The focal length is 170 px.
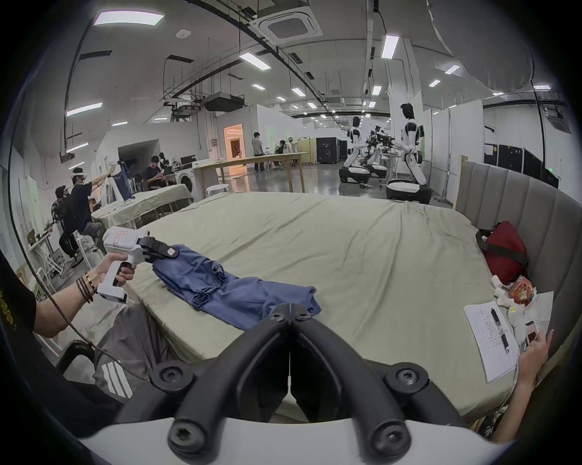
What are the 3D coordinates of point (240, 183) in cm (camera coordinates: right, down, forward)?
(-159.2, -154.3, 514.7)

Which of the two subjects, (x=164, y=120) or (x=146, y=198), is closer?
(x=146, y=198)

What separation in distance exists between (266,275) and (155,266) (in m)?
0.314

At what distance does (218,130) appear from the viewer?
6796mm

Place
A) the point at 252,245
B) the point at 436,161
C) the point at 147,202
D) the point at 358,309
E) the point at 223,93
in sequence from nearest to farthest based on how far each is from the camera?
the point at 358,309, the point at 252,245, the point at 147,202, the point at 436,161, the point at 223,93

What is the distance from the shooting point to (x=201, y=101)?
5.191 meters

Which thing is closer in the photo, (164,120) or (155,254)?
(155,254)

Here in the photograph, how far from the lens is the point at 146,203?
1.467 metres

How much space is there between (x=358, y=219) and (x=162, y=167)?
6.358m

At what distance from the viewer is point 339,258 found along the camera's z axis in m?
0.495

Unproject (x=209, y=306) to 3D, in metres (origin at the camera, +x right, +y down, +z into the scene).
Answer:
(-0.184, 0.166, 0.338)

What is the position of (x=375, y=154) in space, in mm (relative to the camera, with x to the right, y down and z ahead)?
(2398, -2229, 4202)

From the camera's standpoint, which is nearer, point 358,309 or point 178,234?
point 358,309

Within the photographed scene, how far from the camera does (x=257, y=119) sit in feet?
20.019

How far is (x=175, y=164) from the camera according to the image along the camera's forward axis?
284.5 cm

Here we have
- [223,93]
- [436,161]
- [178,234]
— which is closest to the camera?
[178,234]

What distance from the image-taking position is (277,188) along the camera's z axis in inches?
158.57

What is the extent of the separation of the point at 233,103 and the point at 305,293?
26.158 ft

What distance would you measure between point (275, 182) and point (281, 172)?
1923 mm

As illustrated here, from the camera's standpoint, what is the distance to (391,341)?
0.803ft

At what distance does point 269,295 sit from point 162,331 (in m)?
0.318

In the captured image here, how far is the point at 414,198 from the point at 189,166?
11.944ft

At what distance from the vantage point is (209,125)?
642.6 cm
